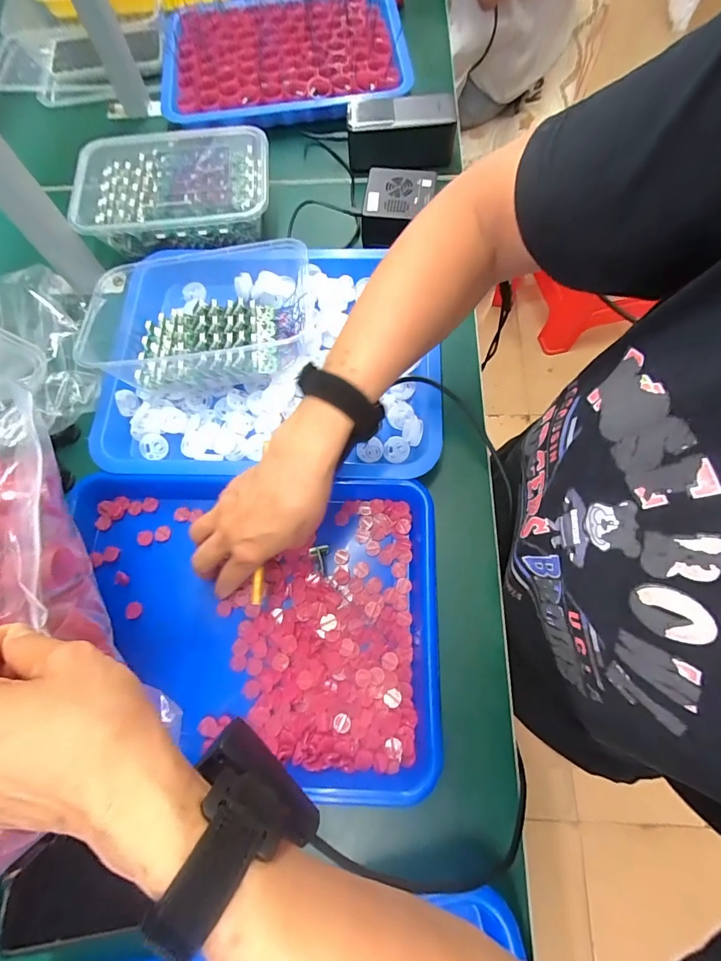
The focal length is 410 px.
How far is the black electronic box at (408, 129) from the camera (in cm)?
50.0
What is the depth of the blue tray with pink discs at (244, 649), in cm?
34.7
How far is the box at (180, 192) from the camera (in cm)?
46.9
